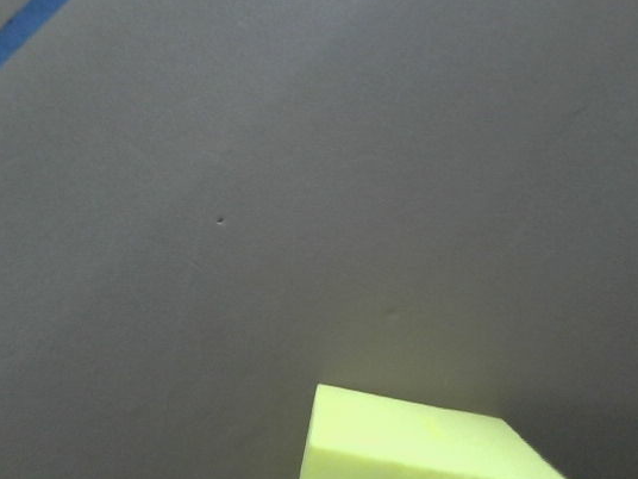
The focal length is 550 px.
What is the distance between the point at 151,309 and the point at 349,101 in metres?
0.10

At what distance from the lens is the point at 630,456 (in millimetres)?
178

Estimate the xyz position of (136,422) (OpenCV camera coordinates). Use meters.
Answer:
(-0.059, 0.059, 0.182)

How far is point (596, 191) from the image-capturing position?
183mm

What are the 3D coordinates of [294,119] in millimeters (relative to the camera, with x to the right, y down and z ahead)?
(-8, -40, 186)

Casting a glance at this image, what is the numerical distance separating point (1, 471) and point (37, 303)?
0.06 metres

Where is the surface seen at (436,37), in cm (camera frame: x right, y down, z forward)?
(4.0, -6.9, 18.7)

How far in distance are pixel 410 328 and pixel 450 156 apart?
0.06 m

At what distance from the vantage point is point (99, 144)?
18.7 cm

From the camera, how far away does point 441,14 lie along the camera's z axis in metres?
0.19

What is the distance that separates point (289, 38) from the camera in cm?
18.8

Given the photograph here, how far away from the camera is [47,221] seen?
186 millimetres

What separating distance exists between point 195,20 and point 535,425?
0.18m

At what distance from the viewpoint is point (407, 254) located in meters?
0.18

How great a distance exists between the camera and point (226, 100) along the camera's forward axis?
187 mm

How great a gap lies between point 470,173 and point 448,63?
38 mm

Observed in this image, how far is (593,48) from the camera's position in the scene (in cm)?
18.5

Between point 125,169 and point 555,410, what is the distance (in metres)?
0.16
